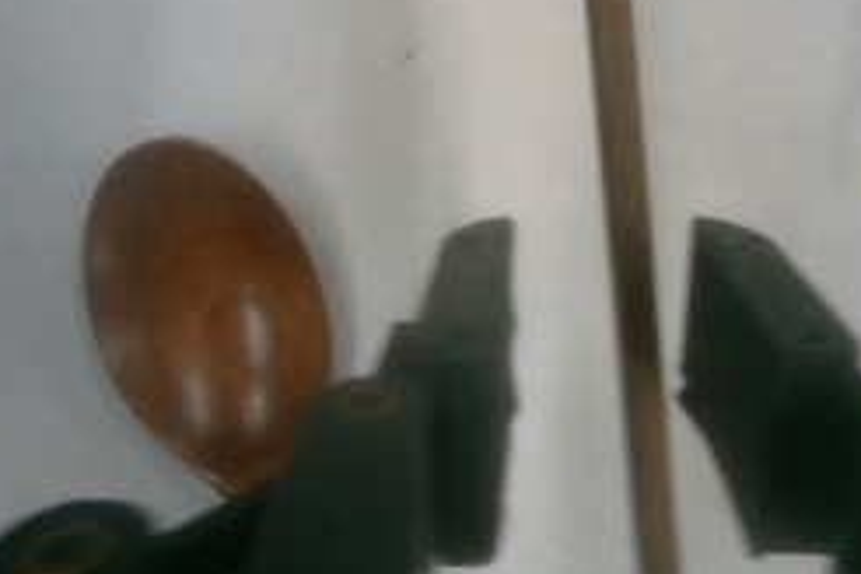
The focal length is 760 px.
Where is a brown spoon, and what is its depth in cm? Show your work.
Location: (201, 271)
Edges: (105, 362), (308, 260)
Size in pixels = √((308 - 105)² + (362 - 260)²) = 227 px
Actual size ≈ 4.0 cm
Depth = focal length · actual size / size in pixels = 760 · 4.0 / 227 = 13.4 cm
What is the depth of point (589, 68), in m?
0.18
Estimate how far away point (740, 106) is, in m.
0.19
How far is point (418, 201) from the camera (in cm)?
16.7
